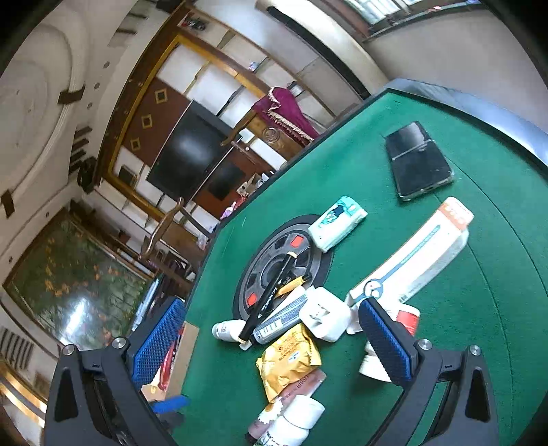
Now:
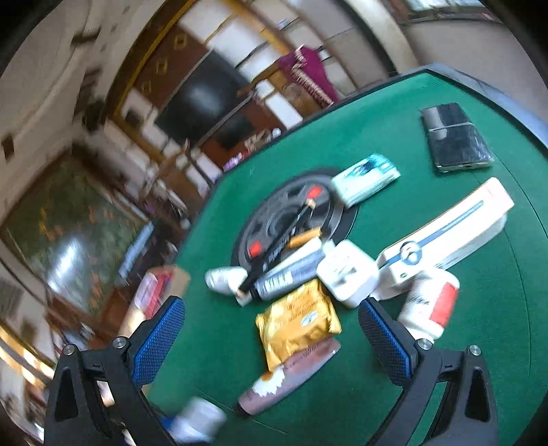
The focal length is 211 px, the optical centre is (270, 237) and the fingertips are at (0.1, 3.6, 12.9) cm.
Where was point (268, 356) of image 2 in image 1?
[266, 391]
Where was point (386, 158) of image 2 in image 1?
[353, 200]
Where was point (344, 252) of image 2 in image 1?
[318, 297]
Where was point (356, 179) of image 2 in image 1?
[328, 226]
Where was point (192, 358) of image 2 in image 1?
[206, 400]
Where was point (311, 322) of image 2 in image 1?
[295, 359]
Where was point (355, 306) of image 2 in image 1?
[333, 340]
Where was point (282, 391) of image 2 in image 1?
[282, 417]
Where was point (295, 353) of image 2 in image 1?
[289, 386]
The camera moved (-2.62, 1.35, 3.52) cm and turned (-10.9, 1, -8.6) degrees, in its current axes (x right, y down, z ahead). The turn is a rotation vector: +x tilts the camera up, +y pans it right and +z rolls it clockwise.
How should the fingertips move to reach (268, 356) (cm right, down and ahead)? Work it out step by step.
Same point in image 1: (266, 391)
Lens distortion: too large to triangulate
Depth ≈ 16.0 cm
Right of the camera ≈ -0.3 cm
Down from the camera ≈ 10.3 cm
Offset = (right, down, depth) - fingertips = (-0.3, 10.3, 16.0) - (0.1, 3.6, 12.9) = (-0.4, 6.7, 3.1) cm
Between the fingers? no
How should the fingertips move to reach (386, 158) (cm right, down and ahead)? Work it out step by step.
Same point in image 1: (353, 200)
Lens distortion: too large to triangulate
Depth ≈ 24.8 cm
Right of the camera ≈ 16.2 cm
Down from the camera ≈ -11.0 cm
Offset = (right, down, depth) - fingertips = (16.2, -11.0, 24.8) - (0.1, 3.6, 12.9) = (16.1, -14.6, 11.9) cm
Between the fingers? no
